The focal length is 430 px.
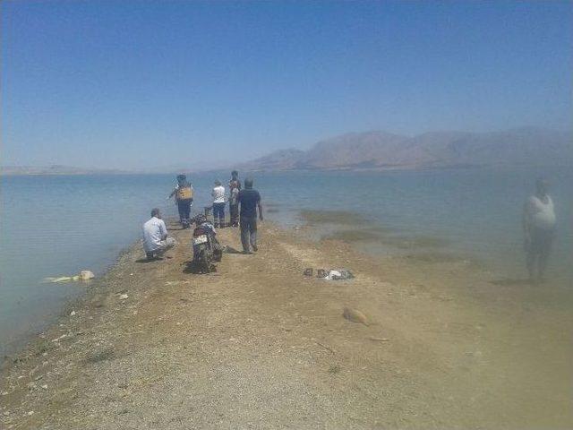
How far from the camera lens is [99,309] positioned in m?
9.65

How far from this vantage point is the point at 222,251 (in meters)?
12.7

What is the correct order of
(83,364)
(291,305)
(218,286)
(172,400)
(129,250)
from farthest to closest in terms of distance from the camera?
(129,250)
(218,286)
(291,305)
(83,364)
(172,400)

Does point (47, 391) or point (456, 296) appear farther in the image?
point (456, 296)

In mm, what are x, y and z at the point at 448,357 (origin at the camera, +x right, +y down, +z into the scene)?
(2274, 1999, 6027)

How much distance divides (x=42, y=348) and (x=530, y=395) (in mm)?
7672

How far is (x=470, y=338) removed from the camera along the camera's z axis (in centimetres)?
679

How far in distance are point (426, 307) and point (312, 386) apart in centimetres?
395

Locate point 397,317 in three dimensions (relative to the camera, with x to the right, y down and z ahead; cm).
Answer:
(202, 186, 780)

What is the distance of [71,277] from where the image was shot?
13.2 meters

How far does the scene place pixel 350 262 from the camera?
1307 centimetres

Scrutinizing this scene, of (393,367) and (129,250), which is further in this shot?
(129,250)

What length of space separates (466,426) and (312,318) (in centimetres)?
361

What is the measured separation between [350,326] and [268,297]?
2391 mm

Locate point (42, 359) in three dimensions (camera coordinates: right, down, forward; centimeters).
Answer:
(-406, 241, 716)

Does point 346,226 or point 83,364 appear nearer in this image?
point 83,364

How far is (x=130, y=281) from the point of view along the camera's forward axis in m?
11.9

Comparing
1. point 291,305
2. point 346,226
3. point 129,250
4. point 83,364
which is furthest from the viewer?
point 346,226

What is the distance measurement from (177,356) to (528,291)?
801 centimetres

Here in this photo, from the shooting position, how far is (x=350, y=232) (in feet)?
68.1

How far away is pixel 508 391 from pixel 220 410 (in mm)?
3408

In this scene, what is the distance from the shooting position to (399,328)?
723 centimetres

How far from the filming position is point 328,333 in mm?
7023
